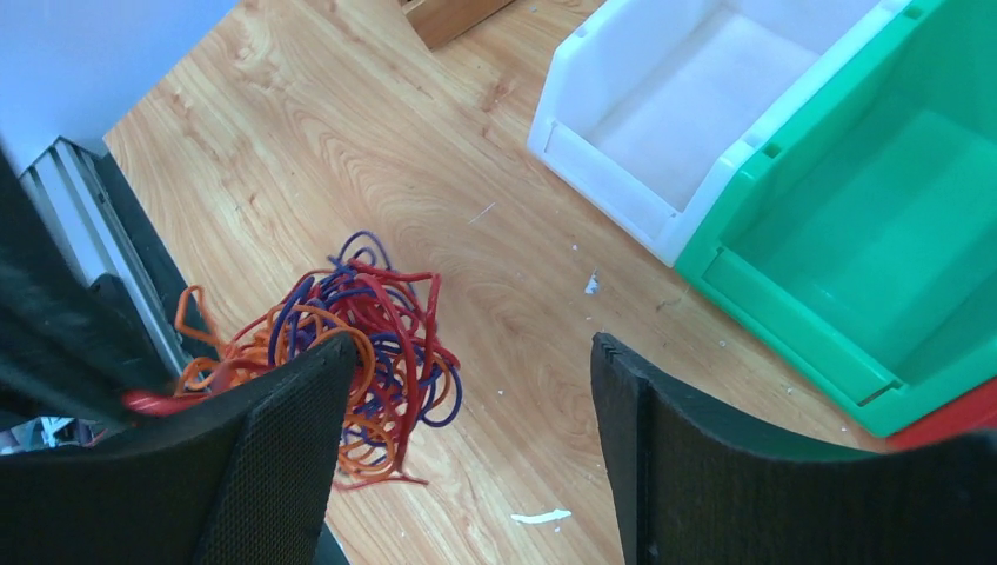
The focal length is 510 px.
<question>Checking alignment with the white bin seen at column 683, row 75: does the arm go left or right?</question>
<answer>Right.</answer>
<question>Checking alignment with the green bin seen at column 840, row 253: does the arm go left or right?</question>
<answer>Right.</answer>
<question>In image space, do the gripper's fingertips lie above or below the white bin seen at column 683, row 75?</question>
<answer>Below.</answer>
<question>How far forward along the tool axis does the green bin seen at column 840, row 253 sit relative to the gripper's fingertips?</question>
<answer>10.9 centimetres.</answer>
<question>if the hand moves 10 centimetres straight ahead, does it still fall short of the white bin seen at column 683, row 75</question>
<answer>Yes.</answer>
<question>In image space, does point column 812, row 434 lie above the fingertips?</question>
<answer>No.</answer>
